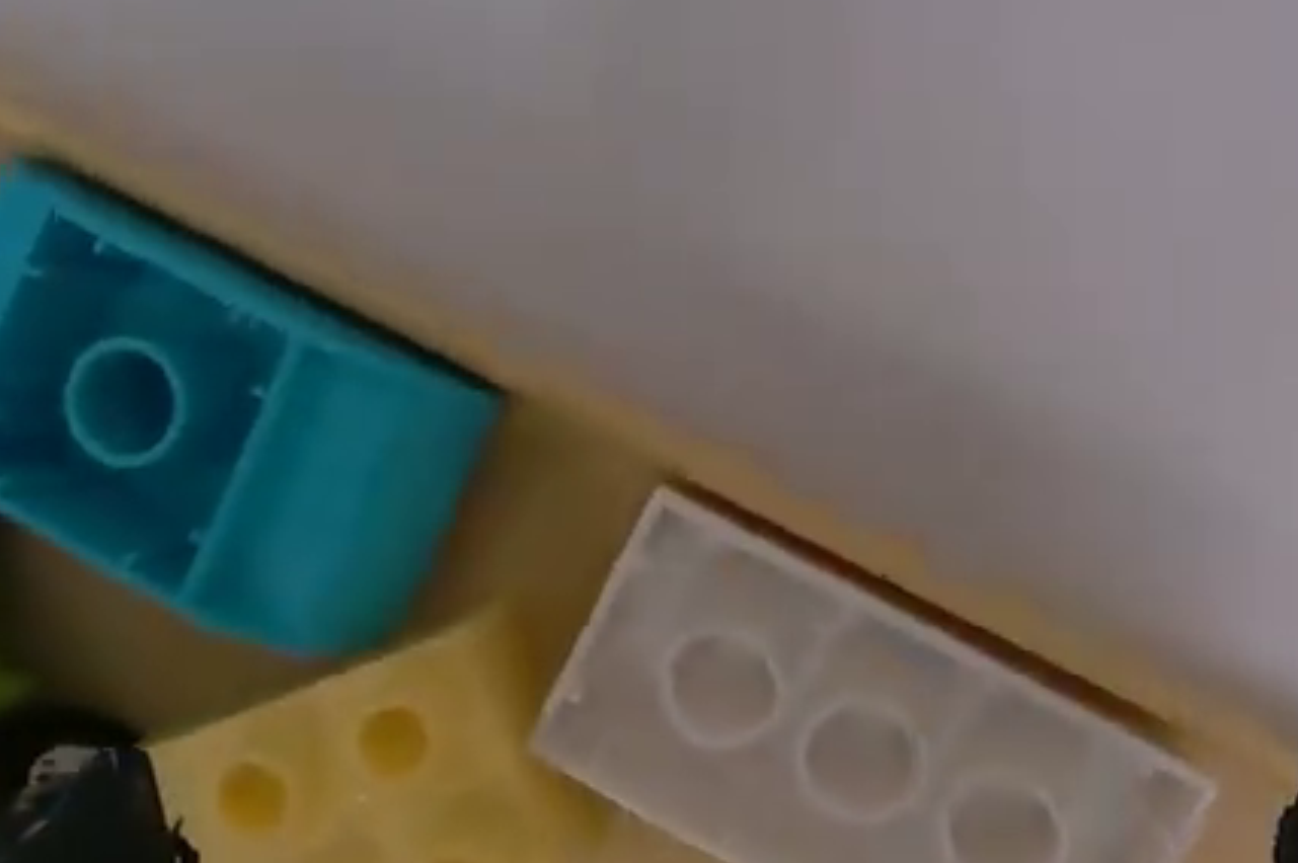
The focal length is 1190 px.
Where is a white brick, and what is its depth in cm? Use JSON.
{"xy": [870, 758], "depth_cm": 12.3}
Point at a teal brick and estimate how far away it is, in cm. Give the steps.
Pixel: (186, 417)
Edge pixels: (106, 574), (260, 270)
Span in pixels = √((260 − 106)² + (574 − 270)²) = 341 px
True span ≈ 3.4 cm
Depth = focal length × true span / span in pixels = 1190 × 3.4 / 341 = 11.9 cm
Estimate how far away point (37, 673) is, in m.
0.147
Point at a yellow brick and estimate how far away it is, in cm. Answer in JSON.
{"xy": [357, 815], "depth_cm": 12.0}
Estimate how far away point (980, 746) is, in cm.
12.2
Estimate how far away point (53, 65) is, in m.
0.145
